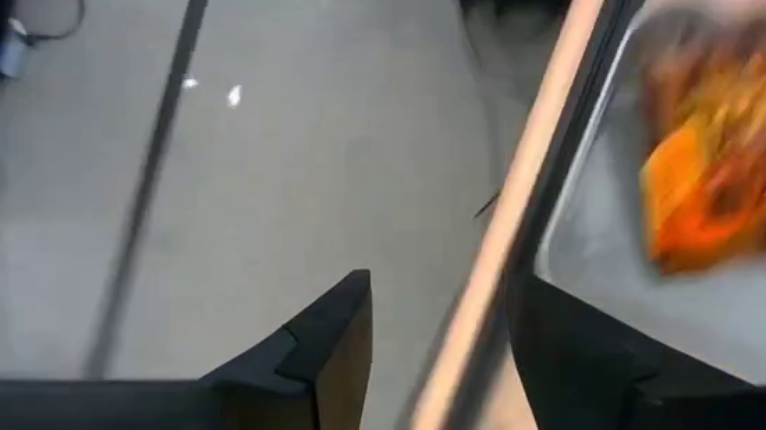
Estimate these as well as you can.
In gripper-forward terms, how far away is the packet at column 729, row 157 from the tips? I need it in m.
around 0.108 metres
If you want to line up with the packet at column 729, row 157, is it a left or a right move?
right
